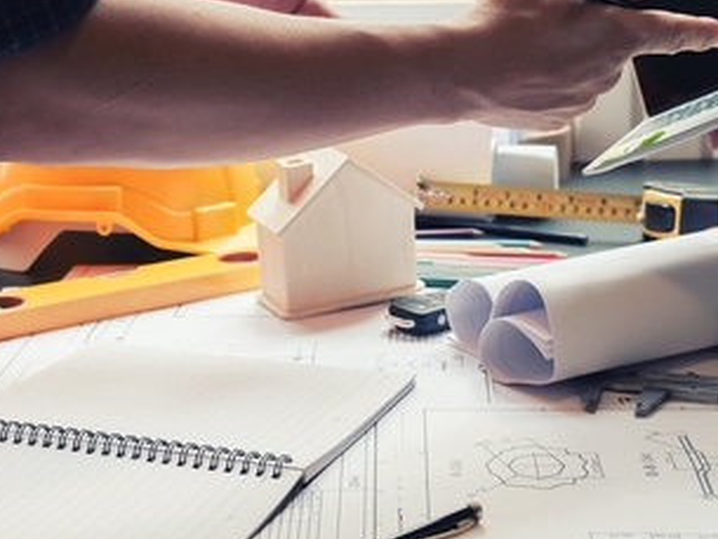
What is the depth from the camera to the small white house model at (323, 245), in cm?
110.8
